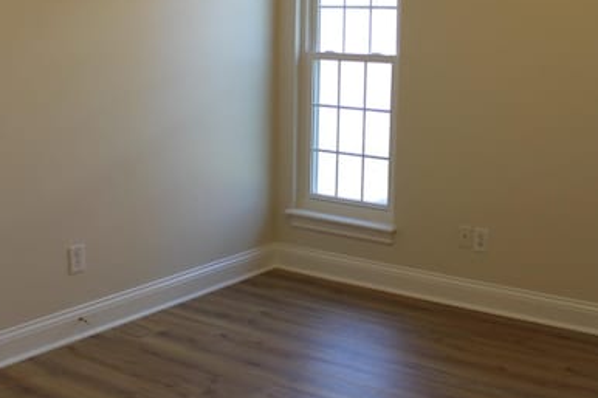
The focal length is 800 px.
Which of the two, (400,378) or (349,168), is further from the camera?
(349,168)

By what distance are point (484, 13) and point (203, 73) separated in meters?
1.55

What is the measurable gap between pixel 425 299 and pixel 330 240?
0.71m

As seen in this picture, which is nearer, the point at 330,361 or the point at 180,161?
the point at 330,361

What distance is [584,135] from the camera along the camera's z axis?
3.90 m

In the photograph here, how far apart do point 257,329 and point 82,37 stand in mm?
1637

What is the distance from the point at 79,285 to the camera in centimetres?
397

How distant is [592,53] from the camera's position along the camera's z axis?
381 cm

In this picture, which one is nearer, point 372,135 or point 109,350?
point 109,350

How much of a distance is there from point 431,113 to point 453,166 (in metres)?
0.32

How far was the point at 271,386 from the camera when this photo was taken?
3.45 m

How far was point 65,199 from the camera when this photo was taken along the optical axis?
3837 mm

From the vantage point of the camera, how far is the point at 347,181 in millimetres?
4852

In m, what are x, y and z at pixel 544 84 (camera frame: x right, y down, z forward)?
(1.25, -0.58, 3.97)

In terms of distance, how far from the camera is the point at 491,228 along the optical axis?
4.27 m

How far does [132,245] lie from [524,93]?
215 cm

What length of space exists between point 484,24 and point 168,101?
1.70 metres

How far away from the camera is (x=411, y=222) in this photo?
15.0 ft

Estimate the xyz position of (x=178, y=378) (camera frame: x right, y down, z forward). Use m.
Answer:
(-0.51, 0.76, 3.54)

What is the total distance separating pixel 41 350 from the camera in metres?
3.80

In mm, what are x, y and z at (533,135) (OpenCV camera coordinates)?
(1207, -325, 4047)
